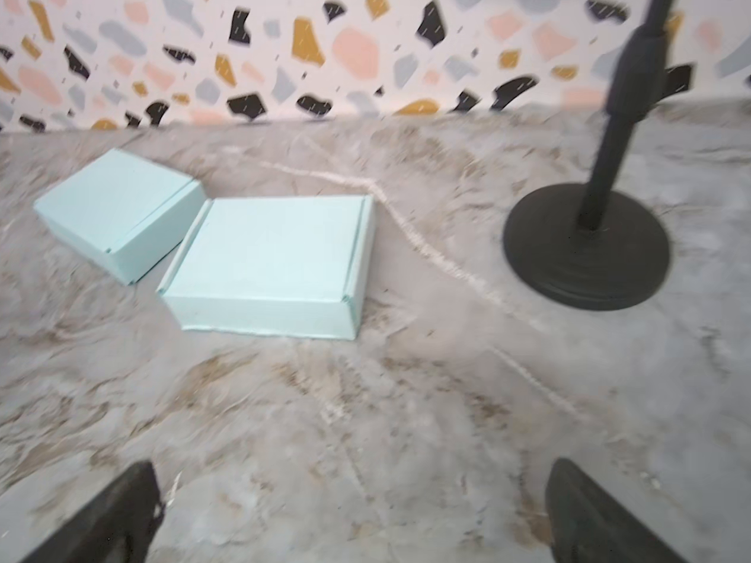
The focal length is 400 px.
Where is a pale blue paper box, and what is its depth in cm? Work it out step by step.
Location: (268, 271)
Edge pixels: (262, 334), (269, 197)
Size in the image = sqrt((269 - 262)^2 + (334 - 197)^2) = 137 px
Physical size: about 11.1 cm
Distance from the camera = focal length * physical size / size in the image = 400 * 11.1 / 137 = 32.4 cm
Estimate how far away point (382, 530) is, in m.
0.22
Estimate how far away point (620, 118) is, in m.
0.23
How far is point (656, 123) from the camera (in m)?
0.39
